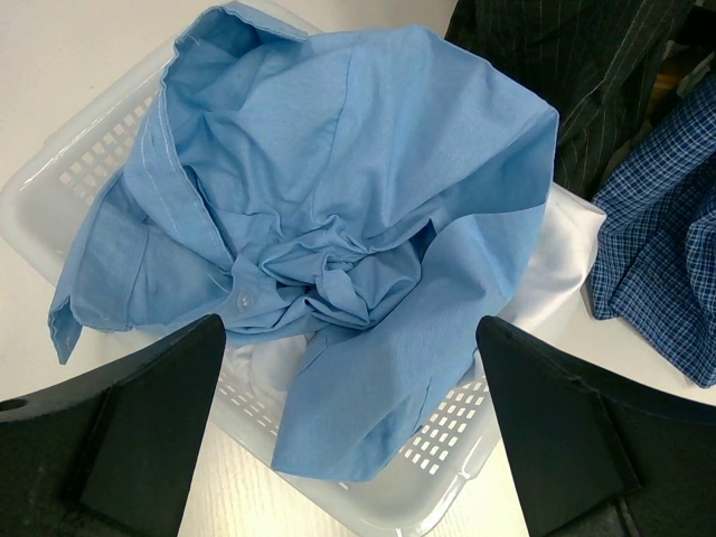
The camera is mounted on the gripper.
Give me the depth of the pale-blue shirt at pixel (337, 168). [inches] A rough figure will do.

11 in

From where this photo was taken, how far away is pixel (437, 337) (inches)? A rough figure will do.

9 in

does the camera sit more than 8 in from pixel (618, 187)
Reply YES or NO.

YES

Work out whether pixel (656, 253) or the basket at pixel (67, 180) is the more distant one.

Pixel (656, 253)

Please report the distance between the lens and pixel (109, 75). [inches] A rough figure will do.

17 in

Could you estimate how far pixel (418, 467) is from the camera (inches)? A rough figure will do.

11 in

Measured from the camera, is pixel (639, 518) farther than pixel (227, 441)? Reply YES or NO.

NO

